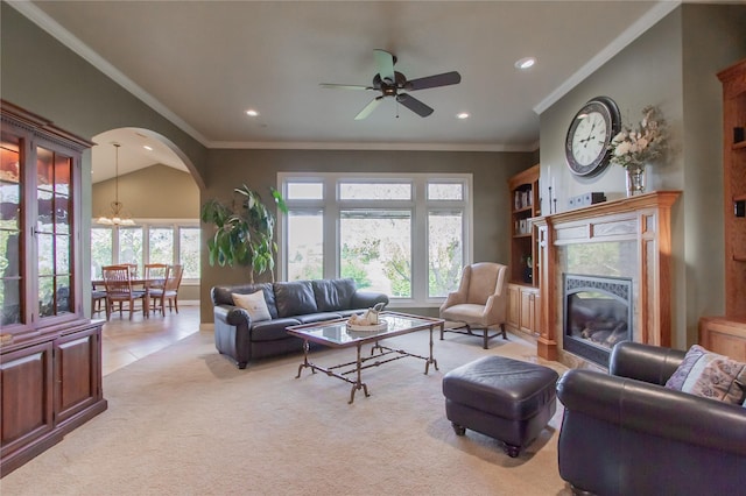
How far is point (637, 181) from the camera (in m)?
2.992
